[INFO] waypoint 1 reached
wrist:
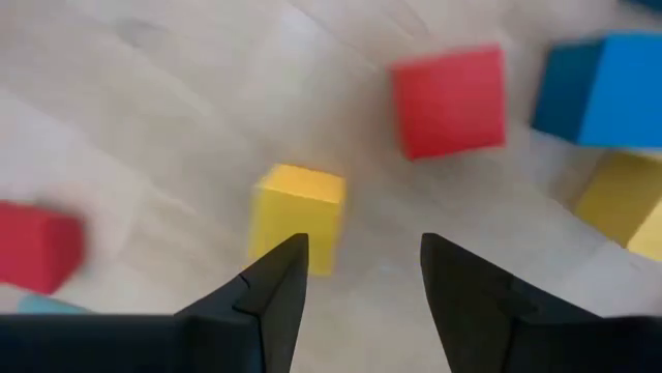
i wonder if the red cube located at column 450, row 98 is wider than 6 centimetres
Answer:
nope
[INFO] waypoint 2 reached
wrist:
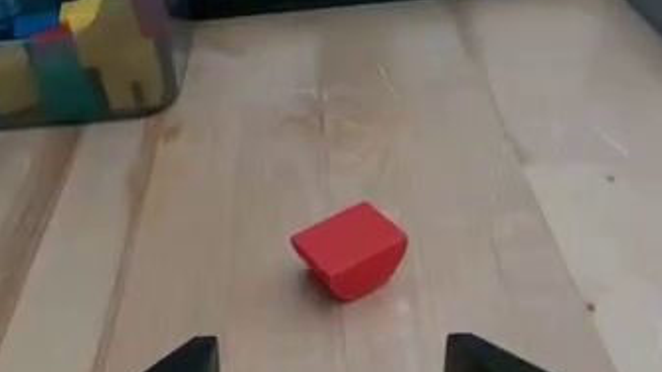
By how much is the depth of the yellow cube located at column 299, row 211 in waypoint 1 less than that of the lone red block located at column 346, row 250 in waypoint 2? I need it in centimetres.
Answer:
14.0 centimetres
